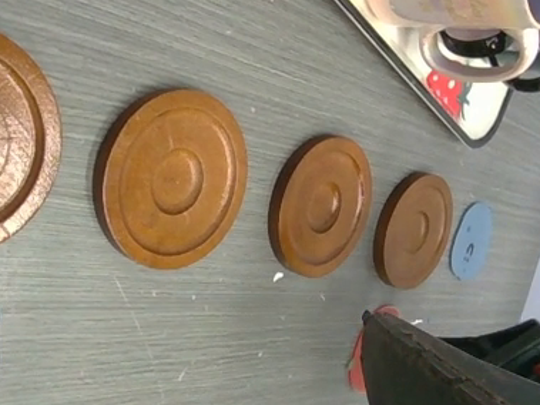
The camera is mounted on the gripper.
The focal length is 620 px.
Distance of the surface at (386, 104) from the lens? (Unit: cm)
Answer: 52.4 cm
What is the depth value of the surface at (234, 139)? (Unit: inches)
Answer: 15.5 in
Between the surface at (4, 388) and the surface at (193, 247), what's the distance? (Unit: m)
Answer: 0.140 m
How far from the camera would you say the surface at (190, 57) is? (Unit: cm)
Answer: 36.8 cm
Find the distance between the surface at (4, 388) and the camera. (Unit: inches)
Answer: 12.6 in
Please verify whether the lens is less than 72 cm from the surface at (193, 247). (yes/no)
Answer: yes
